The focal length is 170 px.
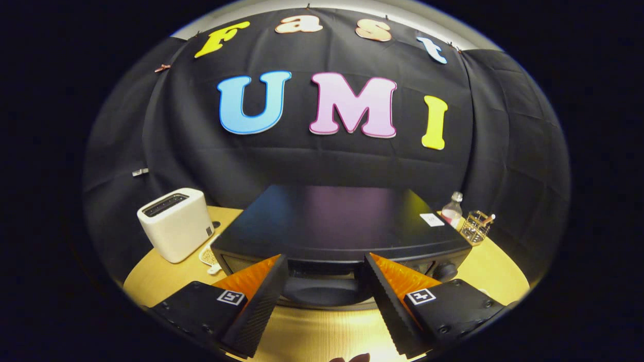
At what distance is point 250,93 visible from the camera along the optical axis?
0.563m

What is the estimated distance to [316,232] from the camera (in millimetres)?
190

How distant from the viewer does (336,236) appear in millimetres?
183

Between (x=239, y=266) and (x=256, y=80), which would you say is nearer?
(x=239, y=266)

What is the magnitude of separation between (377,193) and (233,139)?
60.8 centimetres

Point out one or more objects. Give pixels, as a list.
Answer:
- wood table [311, 336]

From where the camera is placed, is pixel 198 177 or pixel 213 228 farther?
pixel 198 177

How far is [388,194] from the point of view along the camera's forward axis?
1.035 ft

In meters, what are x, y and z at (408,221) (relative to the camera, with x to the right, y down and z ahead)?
(0.122, 0.065, 0.210)

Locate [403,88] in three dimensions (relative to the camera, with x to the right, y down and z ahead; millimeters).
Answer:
(362, -486, 583)

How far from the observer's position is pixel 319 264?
0.142 m

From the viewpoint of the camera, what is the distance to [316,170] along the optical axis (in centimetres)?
68.3

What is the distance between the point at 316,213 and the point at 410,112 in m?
0.686

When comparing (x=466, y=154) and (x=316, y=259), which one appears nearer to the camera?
(x=316, y=259)

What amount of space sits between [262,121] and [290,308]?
2.248ft

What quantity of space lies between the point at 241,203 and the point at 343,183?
0.471m

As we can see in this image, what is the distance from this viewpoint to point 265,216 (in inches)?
8.72

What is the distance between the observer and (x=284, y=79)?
0.556 m
